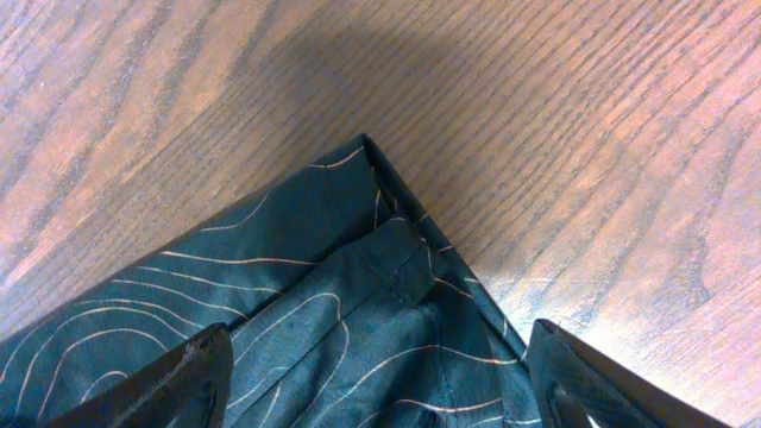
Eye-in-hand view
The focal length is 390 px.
In gripper-forward terms, how far away is the jersey located at <370, 274> from the tips? Give it in centimeters. Digits only. 4.5
